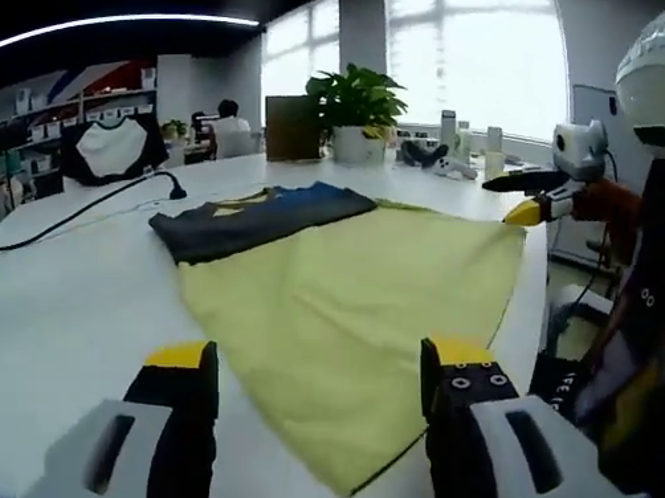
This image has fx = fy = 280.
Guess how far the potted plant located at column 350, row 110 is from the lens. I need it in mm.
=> approx. 883 mm
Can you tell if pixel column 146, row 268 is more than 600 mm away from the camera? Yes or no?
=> no
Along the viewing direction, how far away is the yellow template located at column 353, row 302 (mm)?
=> approx. 210 mm
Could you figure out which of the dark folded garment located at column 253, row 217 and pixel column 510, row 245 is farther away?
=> the dark folded garment located at column 253, row 217
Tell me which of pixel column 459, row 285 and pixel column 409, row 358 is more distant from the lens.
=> pixel column 459, row 285
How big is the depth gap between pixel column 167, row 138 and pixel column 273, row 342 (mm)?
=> approx. 2284 mm
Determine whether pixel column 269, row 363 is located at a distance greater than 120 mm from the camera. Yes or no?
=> yes
